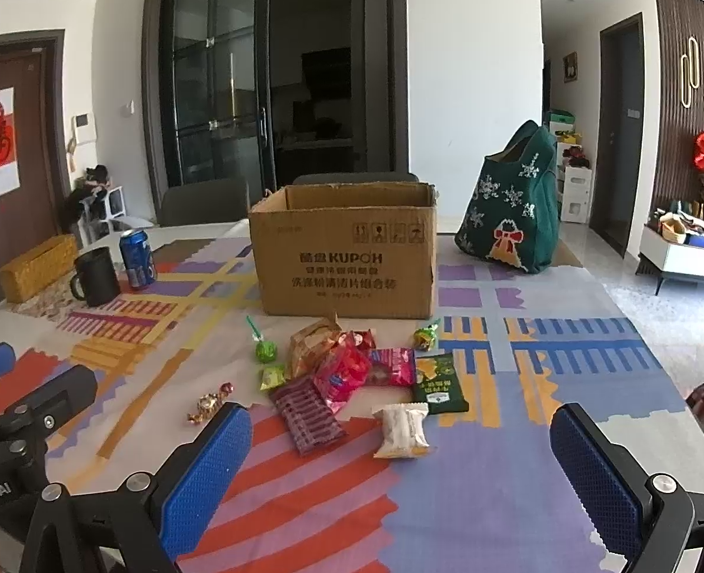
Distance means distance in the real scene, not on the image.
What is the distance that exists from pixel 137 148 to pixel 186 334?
6.473ft

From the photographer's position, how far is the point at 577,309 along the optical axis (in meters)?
0.438

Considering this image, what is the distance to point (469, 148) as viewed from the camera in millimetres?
1444

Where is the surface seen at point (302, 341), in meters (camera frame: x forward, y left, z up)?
(0.374, 0.052, -0.056)

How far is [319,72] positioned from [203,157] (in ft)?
6.287

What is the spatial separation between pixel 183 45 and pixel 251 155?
0.861m

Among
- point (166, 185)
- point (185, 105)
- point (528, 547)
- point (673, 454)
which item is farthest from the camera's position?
point (166, 185)

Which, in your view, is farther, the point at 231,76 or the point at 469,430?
the point at 231,76

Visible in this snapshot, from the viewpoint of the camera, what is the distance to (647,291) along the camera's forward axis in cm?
182.4

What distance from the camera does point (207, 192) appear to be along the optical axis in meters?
1.118

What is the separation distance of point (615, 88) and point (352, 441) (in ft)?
12.423

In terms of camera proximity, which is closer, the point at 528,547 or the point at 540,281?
the point at 528,547

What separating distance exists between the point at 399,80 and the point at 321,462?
1.525 metres

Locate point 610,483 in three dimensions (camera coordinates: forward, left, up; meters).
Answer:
(0.058, -0.057, -0.045)

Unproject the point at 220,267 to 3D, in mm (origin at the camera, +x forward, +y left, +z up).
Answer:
(688, 261, 39)

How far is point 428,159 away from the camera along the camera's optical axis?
1507 millimetres

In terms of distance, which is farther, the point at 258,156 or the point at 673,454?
the point at 258,156

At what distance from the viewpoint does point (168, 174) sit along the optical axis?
1959mm

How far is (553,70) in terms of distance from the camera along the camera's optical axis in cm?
354.5

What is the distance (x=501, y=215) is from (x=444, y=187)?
1076 mm

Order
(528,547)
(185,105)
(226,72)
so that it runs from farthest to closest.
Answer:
(185,105) > (226,72) > (528,547)

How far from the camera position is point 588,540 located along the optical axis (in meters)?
0.164

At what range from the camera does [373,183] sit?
1.724 ft
